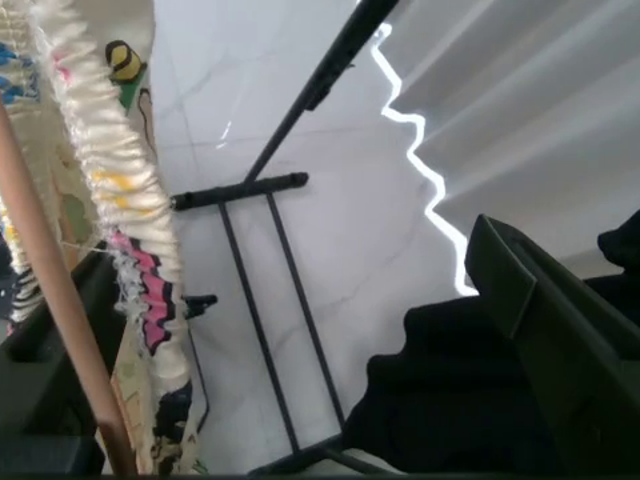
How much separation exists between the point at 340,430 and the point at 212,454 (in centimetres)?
33.7

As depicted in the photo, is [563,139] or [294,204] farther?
[294,204]

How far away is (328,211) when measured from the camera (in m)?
1.268

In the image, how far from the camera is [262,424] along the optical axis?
41.64 inches

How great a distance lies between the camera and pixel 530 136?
3.127ft

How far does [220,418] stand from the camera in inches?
40.35

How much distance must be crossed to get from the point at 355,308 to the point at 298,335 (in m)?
0.186

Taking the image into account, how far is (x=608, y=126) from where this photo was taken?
0.819 meters

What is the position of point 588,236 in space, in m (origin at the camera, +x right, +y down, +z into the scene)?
(0.518, -0.007, 0.887)

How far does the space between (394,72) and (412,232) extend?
0.471 m

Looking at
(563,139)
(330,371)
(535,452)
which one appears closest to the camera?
(535,452)

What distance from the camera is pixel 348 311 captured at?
121.8 cm

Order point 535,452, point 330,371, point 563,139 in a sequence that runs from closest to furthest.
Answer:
point 535,452 → point 563,139 → point 330,371

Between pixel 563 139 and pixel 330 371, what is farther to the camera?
pixel 330 371

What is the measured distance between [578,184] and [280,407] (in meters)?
0.825

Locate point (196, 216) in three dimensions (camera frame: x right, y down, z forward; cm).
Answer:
(-33.0, -6.2, 111.5)

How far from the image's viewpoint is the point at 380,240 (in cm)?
130.4

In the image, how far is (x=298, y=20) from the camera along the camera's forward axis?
4.526 feet

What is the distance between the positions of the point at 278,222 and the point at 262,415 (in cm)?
50.7

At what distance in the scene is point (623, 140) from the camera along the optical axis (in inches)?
31.62

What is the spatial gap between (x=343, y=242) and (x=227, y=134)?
45.3 centimetres

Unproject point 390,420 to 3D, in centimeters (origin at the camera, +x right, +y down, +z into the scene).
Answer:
(10.4, 27.6, 66.9)
